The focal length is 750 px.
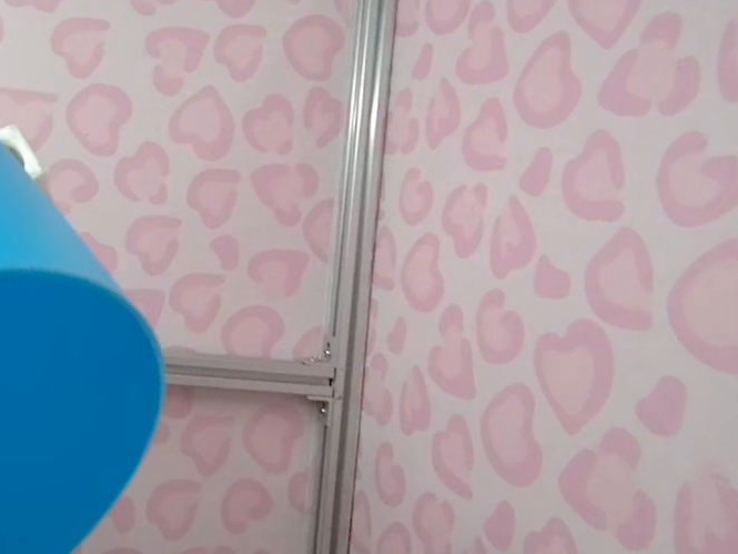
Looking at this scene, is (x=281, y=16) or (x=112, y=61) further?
(x=281, y=16)

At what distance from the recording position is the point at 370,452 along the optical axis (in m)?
0.832

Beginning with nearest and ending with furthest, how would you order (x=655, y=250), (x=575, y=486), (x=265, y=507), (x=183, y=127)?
1. (x=655, y=250)
2. (x=575, y=486)
3. (x=183, y=127)
4. (x=265, y=507)

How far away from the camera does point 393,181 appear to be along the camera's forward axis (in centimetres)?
83.6

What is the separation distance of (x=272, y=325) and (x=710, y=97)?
0.461 metres

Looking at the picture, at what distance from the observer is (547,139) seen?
653 mm

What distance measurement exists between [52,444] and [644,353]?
50.6 cm

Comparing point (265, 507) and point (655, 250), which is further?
point (265, 507)

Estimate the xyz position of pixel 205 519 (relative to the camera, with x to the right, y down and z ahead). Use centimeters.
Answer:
(-18.1, 24.4, 81.5)

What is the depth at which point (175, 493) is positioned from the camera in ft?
2.621

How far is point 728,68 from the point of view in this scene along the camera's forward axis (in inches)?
20.89

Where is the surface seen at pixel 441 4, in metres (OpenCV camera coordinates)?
(0.065, -0.258, 0.786)

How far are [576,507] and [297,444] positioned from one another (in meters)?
0.339

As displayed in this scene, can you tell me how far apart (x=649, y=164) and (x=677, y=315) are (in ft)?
0.317

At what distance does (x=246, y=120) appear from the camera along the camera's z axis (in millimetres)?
811

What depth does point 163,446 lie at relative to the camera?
790 millimetres

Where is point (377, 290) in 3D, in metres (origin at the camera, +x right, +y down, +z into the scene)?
(0.000, 0.011, 0.846)

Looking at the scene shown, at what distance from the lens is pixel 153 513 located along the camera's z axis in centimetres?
78.9

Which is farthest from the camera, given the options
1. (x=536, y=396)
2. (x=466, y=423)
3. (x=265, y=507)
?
(x=265, y=507)

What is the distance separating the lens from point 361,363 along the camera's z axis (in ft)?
2.799

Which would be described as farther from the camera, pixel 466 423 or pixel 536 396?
pixel 466 423

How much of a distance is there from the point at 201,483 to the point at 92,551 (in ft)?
0.434

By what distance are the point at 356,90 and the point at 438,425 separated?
1.129ft
